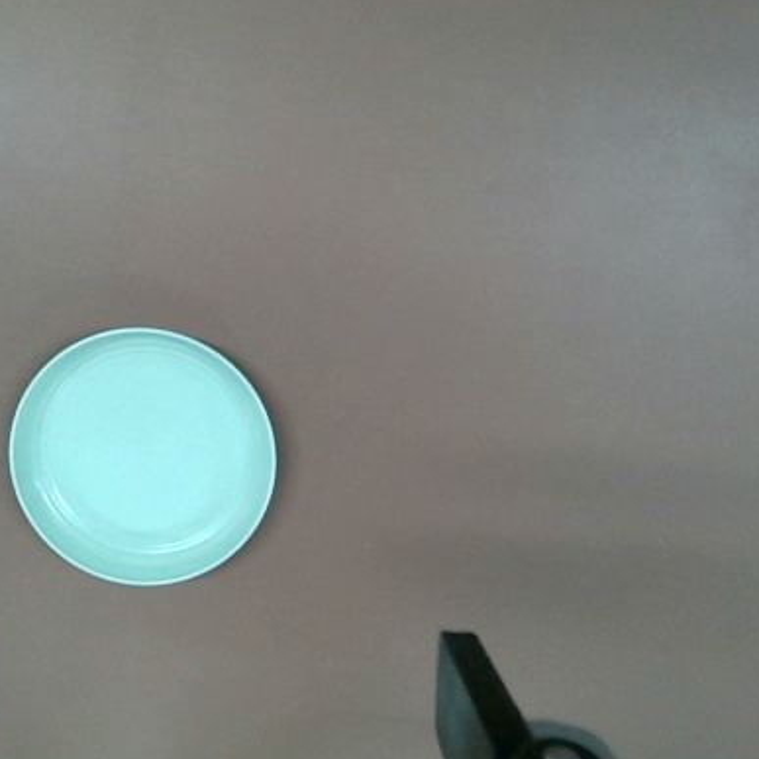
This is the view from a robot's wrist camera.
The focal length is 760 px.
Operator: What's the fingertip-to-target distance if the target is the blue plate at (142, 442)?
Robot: Around 428mm to the blue plate at (142, 442).
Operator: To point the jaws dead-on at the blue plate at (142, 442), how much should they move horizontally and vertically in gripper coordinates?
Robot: The gripper should go 84mm to the left and 43mm down.
